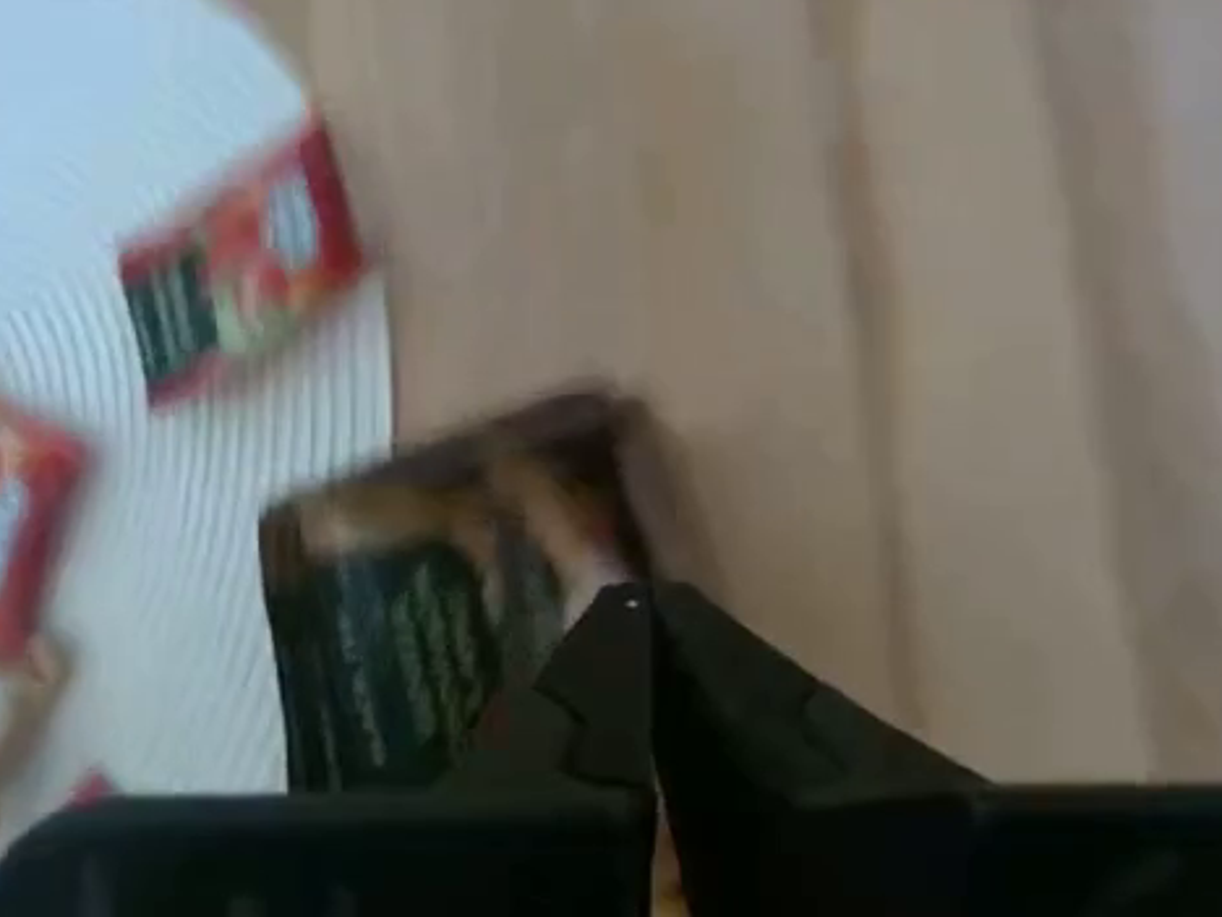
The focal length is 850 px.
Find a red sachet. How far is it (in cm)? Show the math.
Pixel: (233, 273)
Opposite edges: (136, 340), (347, 199)
Apparent span = √((347 − 136)² + (340 − 199)²) = 254 px
True span ≈ 7.2 cm
Depth = focal length × true span ÷ apparent span = 850 × 7.2 ÷ 254 = 24.1 cm
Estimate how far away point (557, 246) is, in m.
0.212
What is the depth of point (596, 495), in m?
0.139
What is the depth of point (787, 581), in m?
0.187
